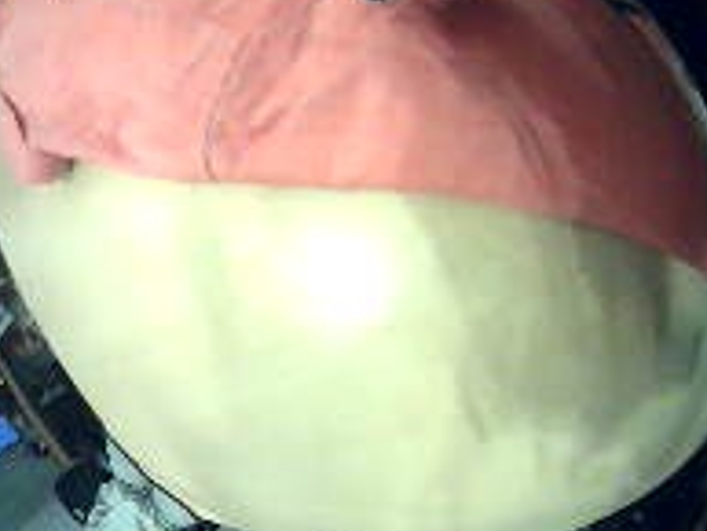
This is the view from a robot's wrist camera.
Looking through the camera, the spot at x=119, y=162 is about 8 cm away.
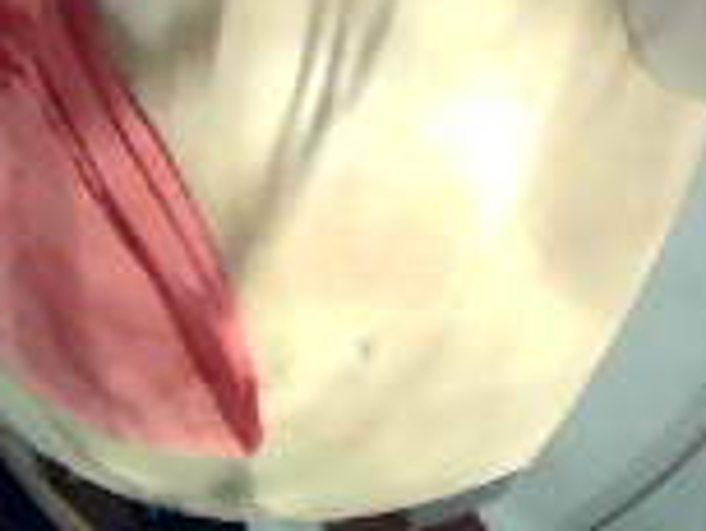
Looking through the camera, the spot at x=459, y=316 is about 21 cm away.
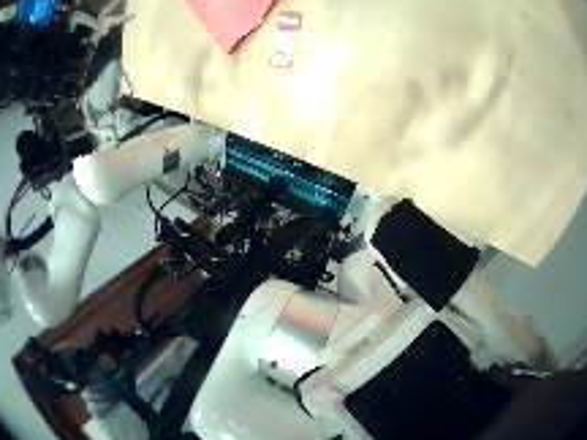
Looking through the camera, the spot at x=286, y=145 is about 35 cm away.
